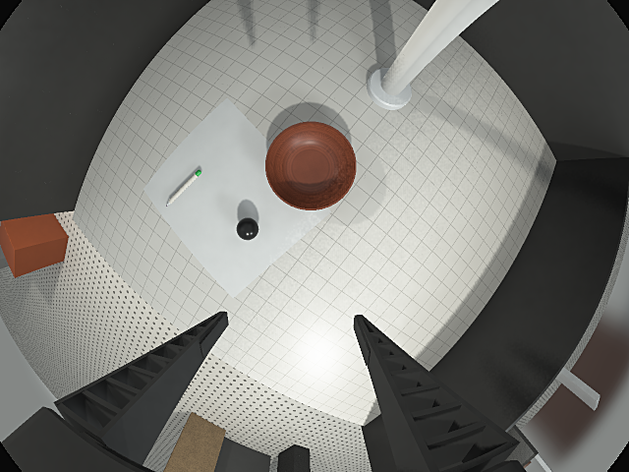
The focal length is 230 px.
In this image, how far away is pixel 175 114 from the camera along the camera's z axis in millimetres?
377

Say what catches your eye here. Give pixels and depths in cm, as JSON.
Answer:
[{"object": "bowl", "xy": [311, 165], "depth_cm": 40.2}, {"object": "pen", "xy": [184, 187], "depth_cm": 39.3}, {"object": "ball", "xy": [247, 228], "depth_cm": 38.0}]

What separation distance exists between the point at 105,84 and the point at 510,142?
0.992m

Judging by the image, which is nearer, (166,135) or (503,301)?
(166,135)

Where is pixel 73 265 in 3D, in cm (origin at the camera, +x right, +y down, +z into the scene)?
(-173.9, 21.6, 102.9)

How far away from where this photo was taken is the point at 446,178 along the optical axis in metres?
0.417

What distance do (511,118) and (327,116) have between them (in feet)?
1.614

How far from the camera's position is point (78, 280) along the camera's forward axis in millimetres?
1046

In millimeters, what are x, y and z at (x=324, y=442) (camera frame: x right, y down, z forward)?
(80, 1601, 1309)

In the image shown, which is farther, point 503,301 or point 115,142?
point 503,301

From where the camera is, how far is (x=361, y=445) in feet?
4.385

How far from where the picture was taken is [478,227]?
43.6 centimetres

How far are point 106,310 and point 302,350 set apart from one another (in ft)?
5.051

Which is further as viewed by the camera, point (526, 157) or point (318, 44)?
point (526, 157)

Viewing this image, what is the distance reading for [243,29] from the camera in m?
0.351

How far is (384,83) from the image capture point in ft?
1.138

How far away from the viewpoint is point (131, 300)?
1078mm

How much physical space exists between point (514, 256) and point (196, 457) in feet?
6.432
